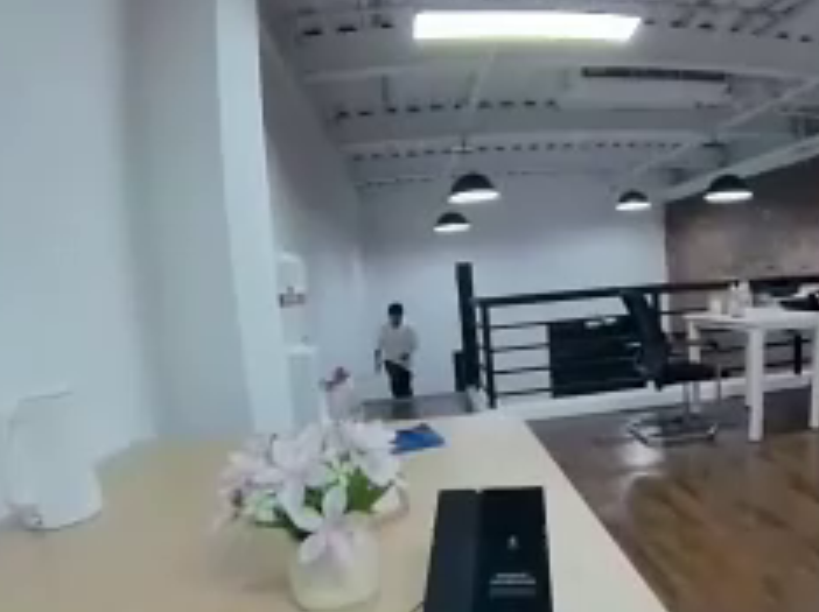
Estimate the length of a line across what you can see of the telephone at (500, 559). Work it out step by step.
Actual span ≈ 11.4 cm
Edge pixels: (428, 559), (547, 559)
Span in the image = 547 − 428 = 119 px
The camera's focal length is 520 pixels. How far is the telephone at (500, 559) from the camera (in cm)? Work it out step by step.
Depth = focal length × actual span ÷ span in the image = 520 × 11.4 ÷ 119 = 49.8 cm
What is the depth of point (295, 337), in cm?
242.1
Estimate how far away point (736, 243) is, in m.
5.353
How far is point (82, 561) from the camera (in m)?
0.631
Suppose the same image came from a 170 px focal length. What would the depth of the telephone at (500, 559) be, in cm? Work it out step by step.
Depth = focal length × actual span ÷ span in the image = 170 × 11.4 ÷ 119 = 16.3 cm
